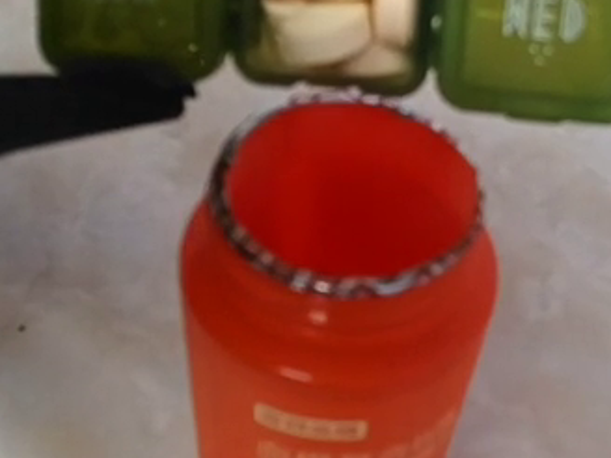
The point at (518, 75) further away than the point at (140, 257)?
nope
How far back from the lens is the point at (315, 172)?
It's roughly 14.9 centimeters from the lens.
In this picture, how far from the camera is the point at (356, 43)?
The camera is 12.9 centimeters from the point at (356, 43).
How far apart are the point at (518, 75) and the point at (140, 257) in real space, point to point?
15.9 centimeters or so.
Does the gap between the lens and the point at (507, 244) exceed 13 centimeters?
yep
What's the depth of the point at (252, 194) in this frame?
About 14.4 centimeters.
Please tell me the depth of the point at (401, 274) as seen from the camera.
I'd estimate 13.2 centimeters.
